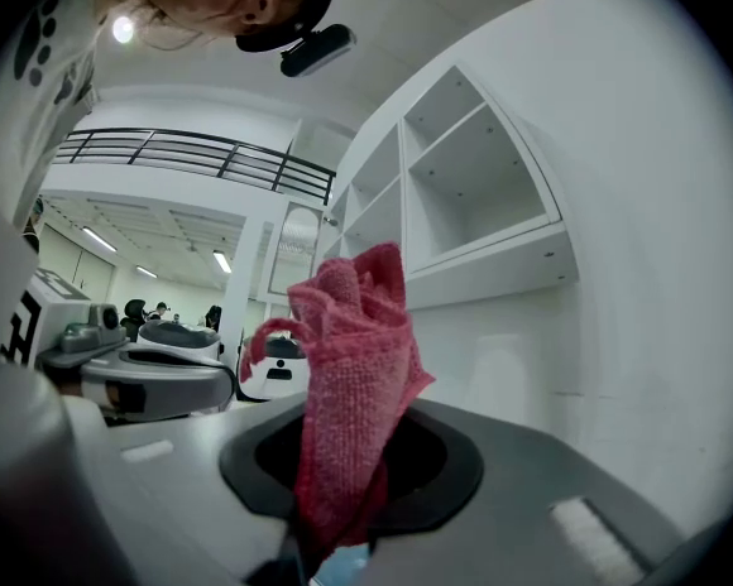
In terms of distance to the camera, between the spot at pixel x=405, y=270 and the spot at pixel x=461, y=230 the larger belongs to the spot at pixel x=461, y=230.
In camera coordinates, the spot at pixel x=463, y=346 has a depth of 19.4 in.
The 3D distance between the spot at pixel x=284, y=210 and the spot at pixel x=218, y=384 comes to 42.9 in.
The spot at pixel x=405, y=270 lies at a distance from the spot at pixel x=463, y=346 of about 11.3 in.
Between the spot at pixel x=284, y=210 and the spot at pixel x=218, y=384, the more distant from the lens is the spot at pixel x=284, y=210.
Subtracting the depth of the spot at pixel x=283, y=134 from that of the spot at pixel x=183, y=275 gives 46.1 in.
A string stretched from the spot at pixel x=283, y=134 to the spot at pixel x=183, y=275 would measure 178.6 in.
